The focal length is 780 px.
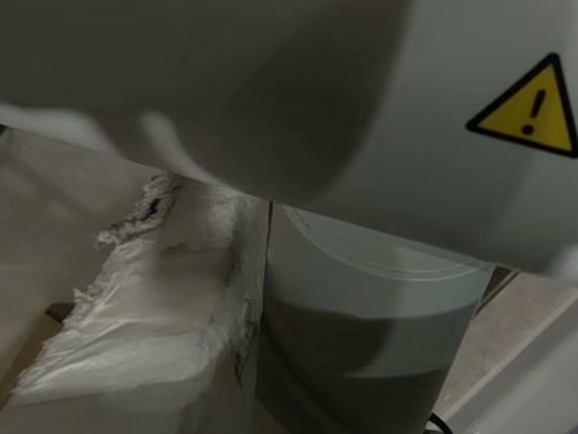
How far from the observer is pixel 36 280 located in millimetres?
1222

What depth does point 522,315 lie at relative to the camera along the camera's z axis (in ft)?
1.769

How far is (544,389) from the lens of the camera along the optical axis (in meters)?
0.586

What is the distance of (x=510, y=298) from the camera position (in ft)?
1.743

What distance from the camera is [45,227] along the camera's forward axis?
3.882 ft

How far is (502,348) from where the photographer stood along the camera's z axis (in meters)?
0.565

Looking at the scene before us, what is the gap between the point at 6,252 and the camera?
3.949ft
